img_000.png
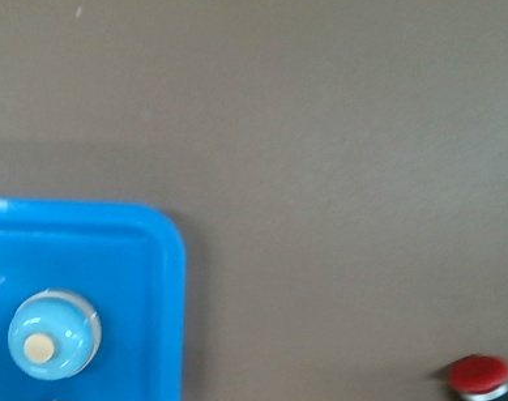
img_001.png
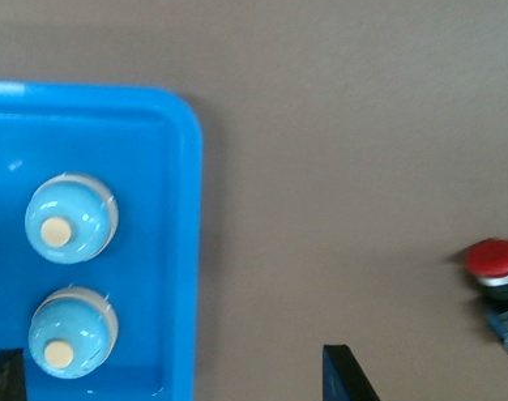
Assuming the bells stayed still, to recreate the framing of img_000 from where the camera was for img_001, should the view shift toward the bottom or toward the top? toward the top
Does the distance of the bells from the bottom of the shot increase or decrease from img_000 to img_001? increase
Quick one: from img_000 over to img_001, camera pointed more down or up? down
